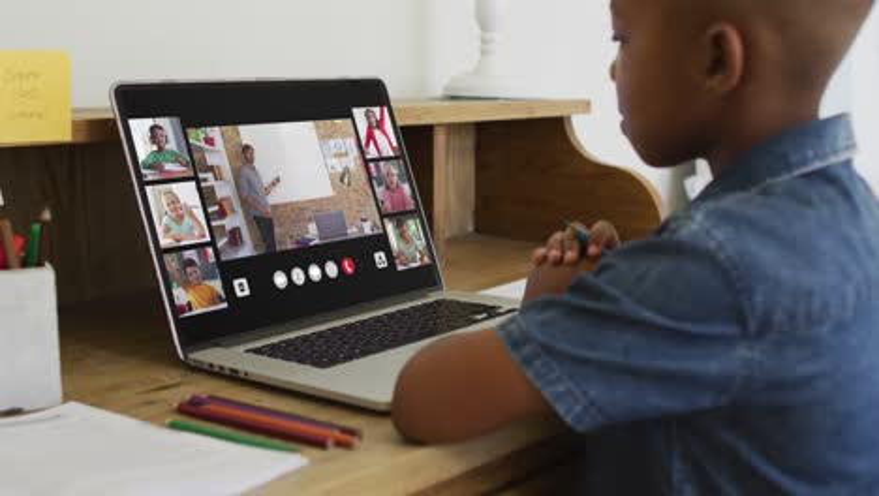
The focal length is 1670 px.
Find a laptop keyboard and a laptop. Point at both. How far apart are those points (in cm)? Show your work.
Laptop keyboard: pixel (380, 333), depth ≈ 150.4 cm
Laptop: pixel (284, 237), depth ≈ 157.8 cm
Offset across the image ≈ 12.7 cm
Depth offset = 157.8 − 150.4 = 7.4 cm
Straight-line distance = √(offset across the image² + depth offset²) = √(12.7² + 7.4²) = 14.7 cm
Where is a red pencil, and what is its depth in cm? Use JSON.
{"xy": [280, 423], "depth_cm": 127.0}
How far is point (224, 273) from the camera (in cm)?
150.4
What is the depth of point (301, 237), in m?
1.59
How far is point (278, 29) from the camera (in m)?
1.94
